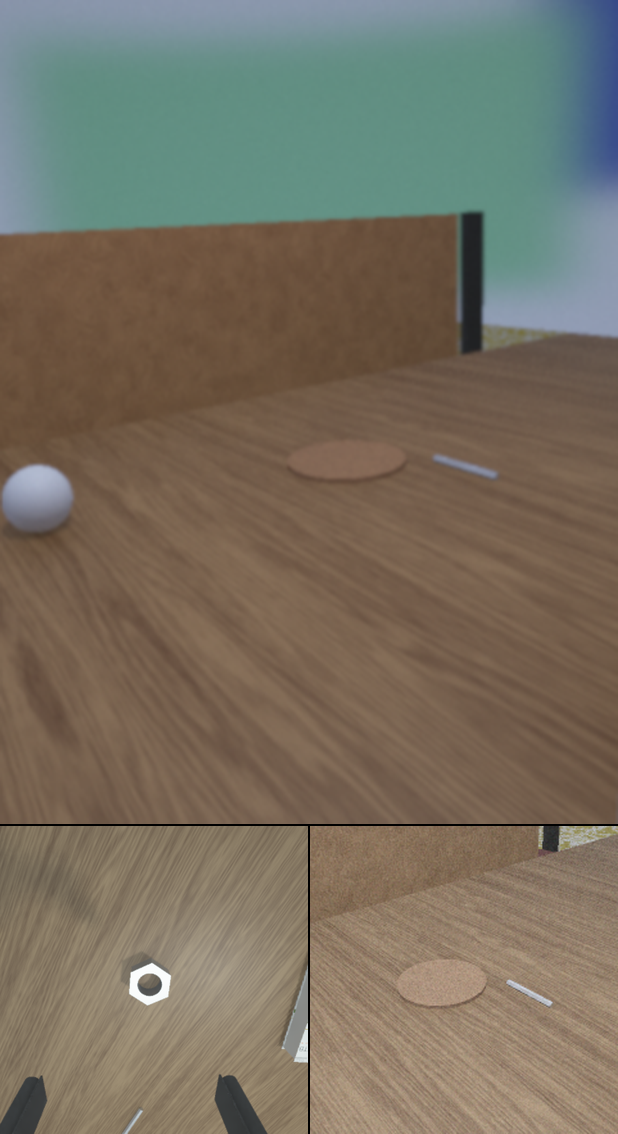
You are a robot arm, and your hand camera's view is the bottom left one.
in-plane offset from the tool axis to the driver bit: Right: 0 cm; down: 21 cm.
the driver bit forward separation from the gripper tips along the gripper's pointing direction: 14 cm.
